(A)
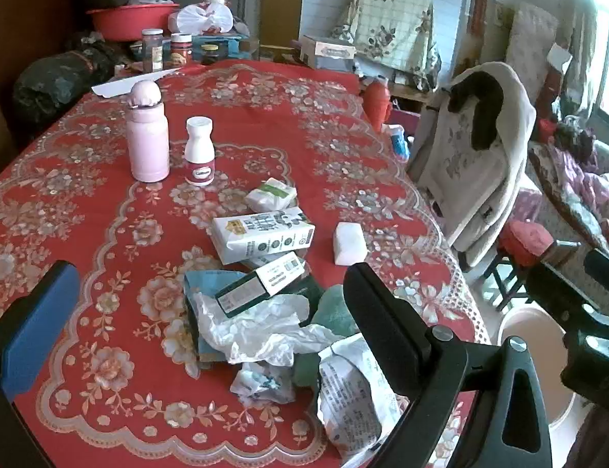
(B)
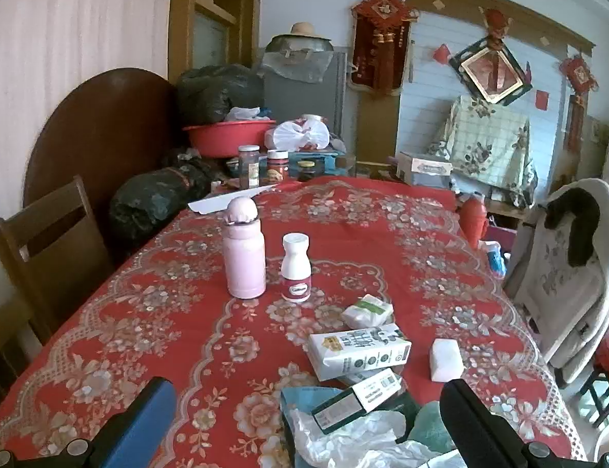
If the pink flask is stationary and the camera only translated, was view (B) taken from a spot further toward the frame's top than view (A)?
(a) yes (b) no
(a)

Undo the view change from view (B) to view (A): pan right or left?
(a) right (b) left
(b)

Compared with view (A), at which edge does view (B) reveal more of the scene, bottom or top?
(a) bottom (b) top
(b)

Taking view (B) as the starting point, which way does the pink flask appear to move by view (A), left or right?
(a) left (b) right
(a)

